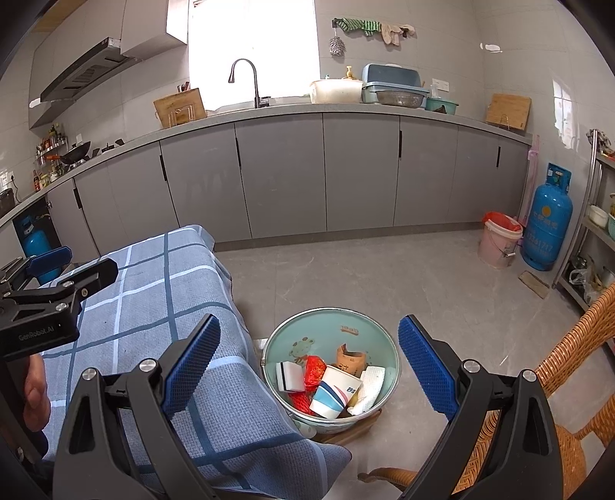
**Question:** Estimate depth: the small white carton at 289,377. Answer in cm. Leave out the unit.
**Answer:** 37.5

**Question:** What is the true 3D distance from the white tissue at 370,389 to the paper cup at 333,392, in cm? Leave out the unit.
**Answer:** 6.5

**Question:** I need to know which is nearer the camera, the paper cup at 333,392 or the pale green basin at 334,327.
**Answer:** paper cup

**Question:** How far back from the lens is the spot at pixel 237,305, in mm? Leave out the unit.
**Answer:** 1007

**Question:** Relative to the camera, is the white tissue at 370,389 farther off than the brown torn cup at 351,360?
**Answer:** No

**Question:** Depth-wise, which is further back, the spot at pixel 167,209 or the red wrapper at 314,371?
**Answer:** spot at pixel 167,209

